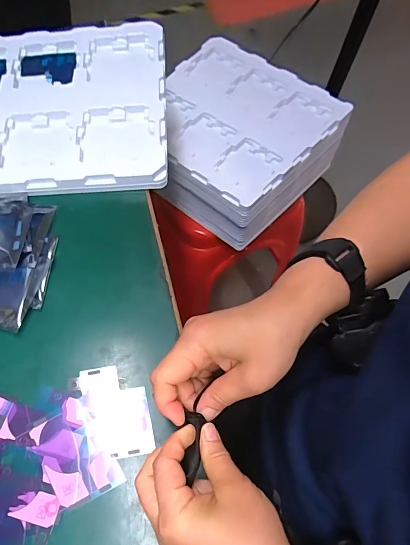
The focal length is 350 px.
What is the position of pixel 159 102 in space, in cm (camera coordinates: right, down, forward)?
(-6.6, -19.7, 49.2)

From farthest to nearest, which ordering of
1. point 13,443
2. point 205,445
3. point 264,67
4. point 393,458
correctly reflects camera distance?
point 264,67 → point 13,443 → point 205,445 → point 393,458

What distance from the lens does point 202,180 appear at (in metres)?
0.658

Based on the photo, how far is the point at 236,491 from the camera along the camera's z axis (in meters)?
0.196

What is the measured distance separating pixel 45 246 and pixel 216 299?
91.2 centimetres

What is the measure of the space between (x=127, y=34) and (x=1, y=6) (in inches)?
19.53

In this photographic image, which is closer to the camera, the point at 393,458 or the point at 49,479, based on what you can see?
the point at 393,458

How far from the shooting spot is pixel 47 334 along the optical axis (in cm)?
32.2

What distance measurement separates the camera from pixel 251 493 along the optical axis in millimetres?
198

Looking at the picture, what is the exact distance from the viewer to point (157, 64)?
0.541m

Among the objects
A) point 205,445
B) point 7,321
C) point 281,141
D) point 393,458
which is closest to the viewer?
point 393,458

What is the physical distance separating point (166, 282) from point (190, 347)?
14.4 centimetres

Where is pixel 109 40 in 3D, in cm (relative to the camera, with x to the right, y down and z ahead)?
(-14.6, -30.8, 56.4)

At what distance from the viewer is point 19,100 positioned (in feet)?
1.587

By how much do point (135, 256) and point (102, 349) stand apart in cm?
12.0

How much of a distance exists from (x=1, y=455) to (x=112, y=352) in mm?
138

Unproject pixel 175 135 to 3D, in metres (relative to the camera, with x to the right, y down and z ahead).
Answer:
(-0.068, -0.231, 0.710)

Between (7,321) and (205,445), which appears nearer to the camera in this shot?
(205,445)

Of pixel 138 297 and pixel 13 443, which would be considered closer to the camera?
pixel 13 443

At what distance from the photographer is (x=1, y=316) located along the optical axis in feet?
1.054

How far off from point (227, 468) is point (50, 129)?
17.81 inches

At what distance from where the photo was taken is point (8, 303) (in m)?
0.329

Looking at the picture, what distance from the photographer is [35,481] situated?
24.3 centimetres
